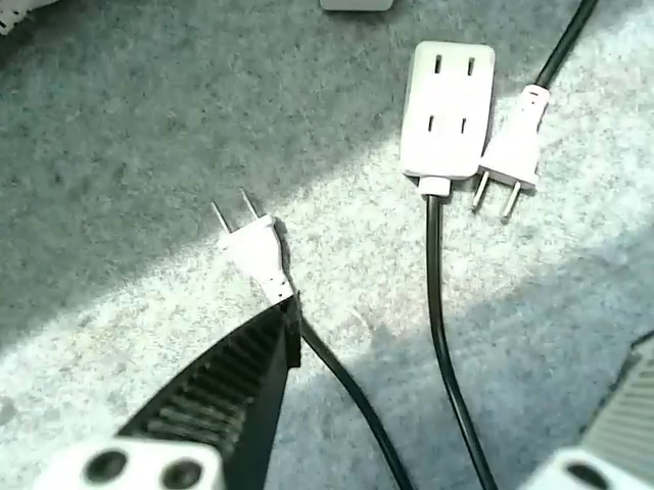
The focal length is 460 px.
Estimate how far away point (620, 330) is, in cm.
18.4
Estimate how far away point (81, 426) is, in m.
0.195
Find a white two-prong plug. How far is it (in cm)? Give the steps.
Position in the image: (252, 247)
Opposite edges: (227, 254), (279, 241)
Span in the image = √((279 - 227)² + (254 - 241)²) = 54 px
True span ≈ 2.1 cm
Distance = focal length × true span / span in the image = 460 × 2.1 / 54 = 17.9 cm
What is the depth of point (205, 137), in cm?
19.0
